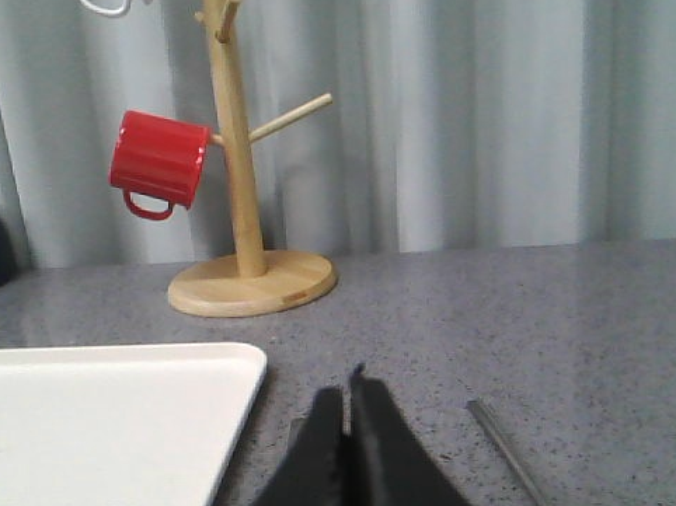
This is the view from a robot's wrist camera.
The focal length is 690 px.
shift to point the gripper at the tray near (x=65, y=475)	15 cm to the left, 17 cm down
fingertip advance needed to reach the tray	20 cm
